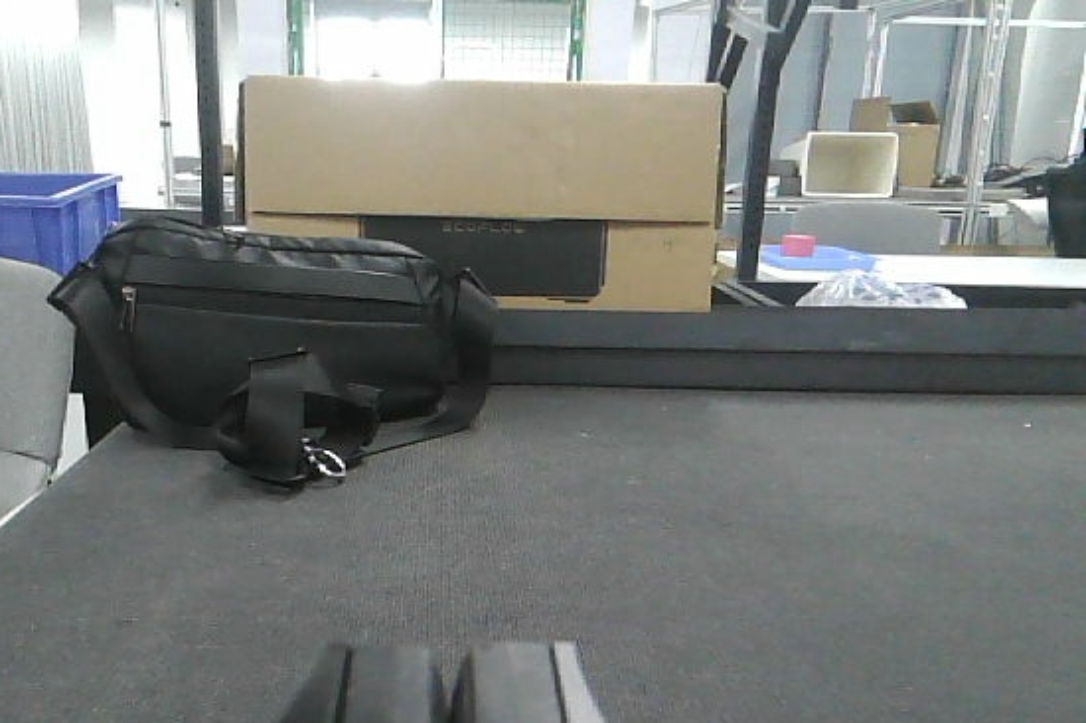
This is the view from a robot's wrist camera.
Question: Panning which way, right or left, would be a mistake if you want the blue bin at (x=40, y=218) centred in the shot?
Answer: right

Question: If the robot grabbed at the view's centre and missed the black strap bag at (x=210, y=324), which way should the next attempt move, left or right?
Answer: left

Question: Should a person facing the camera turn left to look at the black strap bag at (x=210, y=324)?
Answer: no

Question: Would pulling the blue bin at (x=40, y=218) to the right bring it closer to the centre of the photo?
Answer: yes

